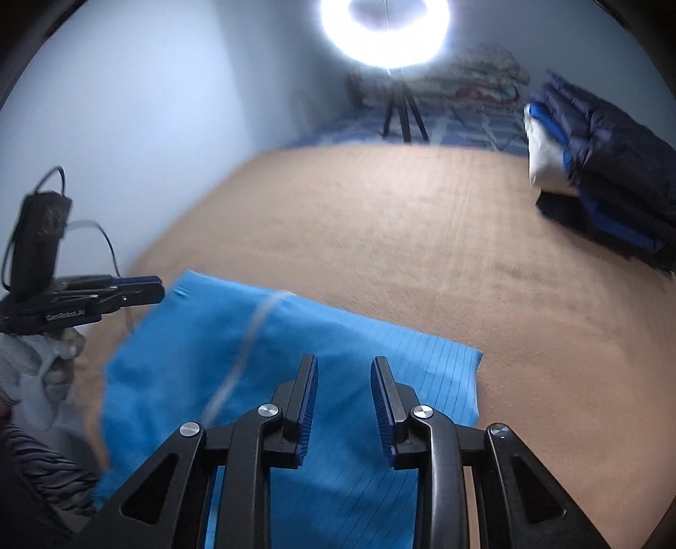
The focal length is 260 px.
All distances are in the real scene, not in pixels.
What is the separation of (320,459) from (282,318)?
0.10 meters

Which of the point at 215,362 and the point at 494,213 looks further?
the point at 494,213

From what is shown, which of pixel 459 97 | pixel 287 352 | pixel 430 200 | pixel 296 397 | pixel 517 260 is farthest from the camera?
pixel 459 97

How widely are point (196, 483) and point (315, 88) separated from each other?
41.07 inches

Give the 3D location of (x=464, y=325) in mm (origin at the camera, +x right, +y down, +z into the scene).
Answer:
(103, 26, 192)

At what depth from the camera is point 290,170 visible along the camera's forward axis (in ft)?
1.66

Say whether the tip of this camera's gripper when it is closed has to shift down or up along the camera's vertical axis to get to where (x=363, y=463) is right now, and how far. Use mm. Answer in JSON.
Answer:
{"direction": "down", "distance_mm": 56}

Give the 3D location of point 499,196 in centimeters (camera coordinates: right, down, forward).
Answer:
(22.9, -13.6, 29.8)

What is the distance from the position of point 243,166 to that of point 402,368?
0.67 metres

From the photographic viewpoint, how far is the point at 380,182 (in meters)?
0.38

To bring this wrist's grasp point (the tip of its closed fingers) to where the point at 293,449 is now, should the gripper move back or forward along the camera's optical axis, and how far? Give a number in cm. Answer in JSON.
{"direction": "back", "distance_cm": 6.3}

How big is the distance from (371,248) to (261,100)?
2.081 ft

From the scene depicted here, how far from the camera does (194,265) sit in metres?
0.36

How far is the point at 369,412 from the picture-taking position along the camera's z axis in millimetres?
135

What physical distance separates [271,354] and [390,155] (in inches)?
17.36

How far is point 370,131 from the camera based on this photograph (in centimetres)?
64.8

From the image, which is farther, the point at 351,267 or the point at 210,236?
the point at 210,236

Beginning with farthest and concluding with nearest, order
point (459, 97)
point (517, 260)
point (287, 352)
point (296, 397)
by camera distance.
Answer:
point (459, 97) > point (517, 260) > point (287, 352) > point (296, 397)

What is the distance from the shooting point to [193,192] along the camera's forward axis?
518 millimetres

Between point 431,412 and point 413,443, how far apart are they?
0.01 metres

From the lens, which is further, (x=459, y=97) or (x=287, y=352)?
(x=459, y=97)

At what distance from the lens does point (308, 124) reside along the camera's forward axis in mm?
768

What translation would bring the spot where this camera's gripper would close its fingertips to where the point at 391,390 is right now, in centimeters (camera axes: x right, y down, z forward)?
(1.9, -0.1, -3.9)

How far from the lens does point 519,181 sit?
315mm

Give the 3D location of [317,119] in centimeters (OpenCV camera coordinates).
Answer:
(-6.9, -62.8, 79.5)

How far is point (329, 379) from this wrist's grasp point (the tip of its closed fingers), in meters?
0.03

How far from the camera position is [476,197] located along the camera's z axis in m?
0.31
